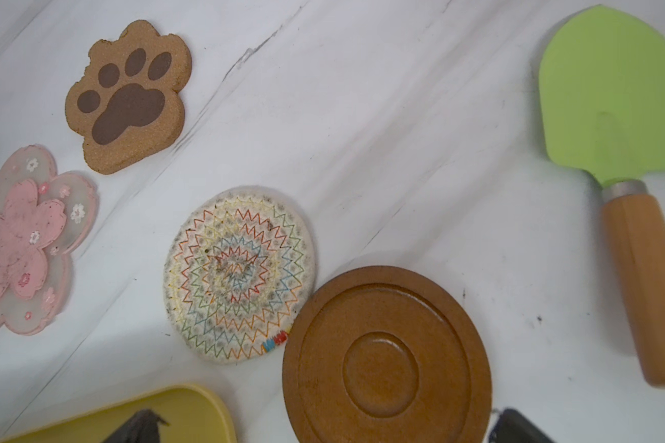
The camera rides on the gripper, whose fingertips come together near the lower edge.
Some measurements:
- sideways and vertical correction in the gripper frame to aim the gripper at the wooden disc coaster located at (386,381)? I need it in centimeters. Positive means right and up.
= 3.6, -6.3
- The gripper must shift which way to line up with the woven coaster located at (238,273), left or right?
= left
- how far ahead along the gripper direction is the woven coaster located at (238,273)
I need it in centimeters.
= 12.4
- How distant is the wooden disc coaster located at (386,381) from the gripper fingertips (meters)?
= 0.101
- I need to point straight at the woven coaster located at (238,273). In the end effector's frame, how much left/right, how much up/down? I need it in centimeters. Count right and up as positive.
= -5.1, -3.2
